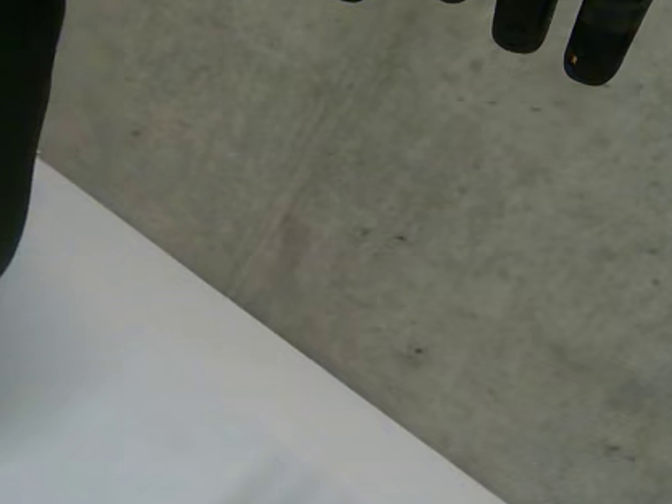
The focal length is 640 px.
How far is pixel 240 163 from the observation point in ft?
2.348

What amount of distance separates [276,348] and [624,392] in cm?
34.4

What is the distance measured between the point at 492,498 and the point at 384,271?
0.814ft

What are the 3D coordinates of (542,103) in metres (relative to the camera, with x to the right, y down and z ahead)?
(0.196, -0.141, 0.600)

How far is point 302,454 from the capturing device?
0.526 m

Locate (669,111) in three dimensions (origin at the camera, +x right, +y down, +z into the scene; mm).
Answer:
(297, -125, 563)

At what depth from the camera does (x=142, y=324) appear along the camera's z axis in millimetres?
579

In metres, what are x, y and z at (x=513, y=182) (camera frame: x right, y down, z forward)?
(0.171, -0.067, 0.615)

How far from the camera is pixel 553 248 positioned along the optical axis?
0.609 m

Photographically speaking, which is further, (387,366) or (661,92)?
(387,366)

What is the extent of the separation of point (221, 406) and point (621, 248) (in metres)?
0.385

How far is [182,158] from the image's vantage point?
74.1 centimetres

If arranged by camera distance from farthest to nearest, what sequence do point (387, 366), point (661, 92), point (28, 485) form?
1. point (387, 366)
2. point (661, 92)
3. point (28, 485)

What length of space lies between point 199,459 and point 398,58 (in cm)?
42.5

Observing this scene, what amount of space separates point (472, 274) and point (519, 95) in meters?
0.180

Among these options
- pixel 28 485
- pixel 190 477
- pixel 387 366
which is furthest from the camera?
pixel 387 366

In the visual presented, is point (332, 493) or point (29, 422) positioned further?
point (332, 493)

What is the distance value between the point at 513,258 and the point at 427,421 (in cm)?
19.2

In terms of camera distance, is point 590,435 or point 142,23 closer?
point 590,435

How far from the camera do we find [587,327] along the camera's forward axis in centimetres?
60.5

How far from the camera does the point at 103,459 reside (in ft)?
1.323

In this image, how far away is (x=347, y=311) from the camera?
688 mm

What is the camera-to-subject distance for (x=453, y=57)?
0.623m
